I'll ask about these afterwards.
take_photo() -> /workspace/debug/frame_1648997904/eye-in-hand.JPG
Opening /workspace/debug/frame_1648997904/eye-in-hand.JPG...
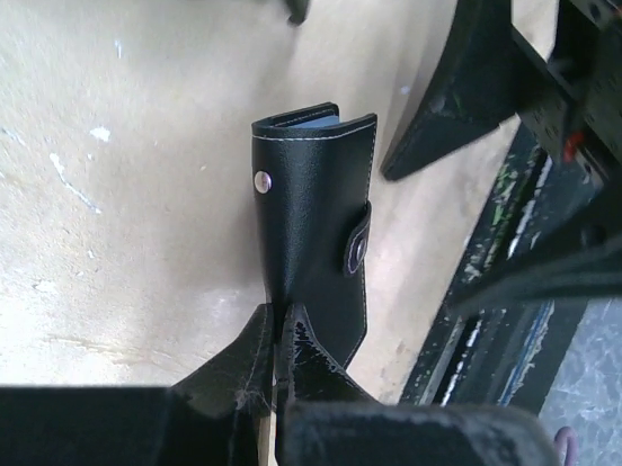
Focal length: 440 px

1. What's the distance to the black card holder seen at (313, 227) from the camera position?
14.0 centimetres.
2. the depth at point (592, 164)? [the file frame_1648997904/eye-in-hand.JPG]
19.4 centimetres.
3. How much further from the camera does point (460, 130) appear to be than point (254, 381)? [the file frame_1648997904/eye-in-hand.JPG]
14.8 centimetres.
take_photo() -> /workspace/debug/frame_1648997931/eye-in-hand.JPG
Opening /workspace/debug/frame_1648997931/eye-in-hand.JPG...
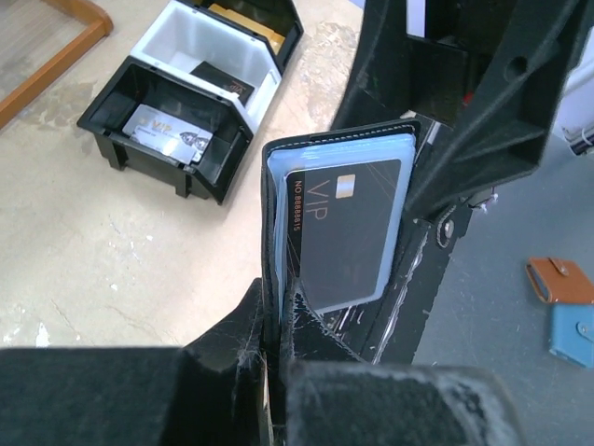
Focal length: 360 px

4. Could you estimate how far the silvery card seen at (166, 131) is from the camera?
50.9 centimetres.
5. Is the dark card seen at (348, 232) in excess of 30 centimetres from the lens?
No.
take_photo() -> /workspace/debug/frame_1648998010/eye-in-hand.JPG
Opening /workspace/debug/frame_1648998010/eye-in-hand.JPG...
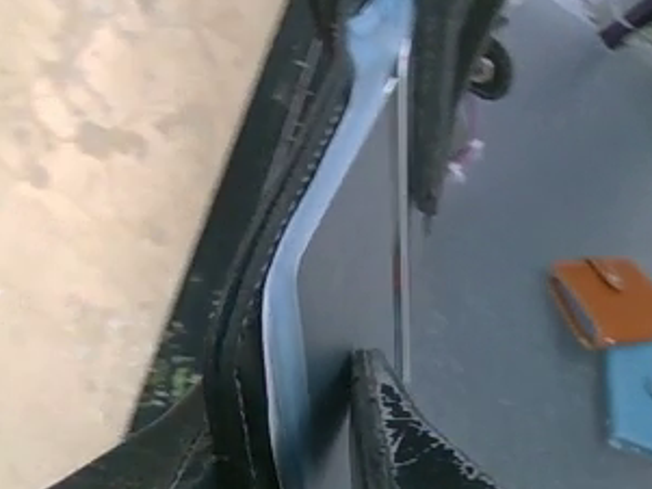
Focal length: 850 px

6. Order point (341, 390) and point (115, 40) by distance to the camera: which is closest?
Point (341, 390).
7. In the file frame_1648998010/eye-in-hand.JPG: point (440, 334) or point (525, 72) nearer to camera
Point (440, 334).
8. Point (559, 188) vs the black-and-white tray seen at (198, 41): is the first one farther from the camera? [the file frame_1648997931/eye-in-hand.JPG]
Yes.
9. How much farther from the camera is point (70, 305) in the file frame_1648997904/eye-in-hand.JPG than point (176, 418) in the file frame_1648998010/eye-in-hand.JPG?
8.6 centimetres.
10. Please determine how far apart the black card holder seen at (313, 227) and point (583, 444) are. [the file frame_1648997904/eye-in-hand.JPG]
41.6 centimetres.
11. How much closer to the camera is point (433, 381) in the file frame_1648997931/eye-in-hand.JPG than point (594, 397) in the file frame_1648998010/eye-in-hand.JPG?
63.1 centimetres.
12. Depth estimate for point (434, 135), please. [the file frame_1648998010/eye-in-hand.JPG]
17.4 centimetres.
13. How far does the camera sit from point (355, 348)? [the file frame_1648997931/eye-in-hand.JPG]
47.6 centimetres.
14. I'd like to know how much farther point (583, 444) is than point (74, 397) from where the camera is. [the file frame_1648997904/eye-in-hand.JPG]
37.0 centimetres.
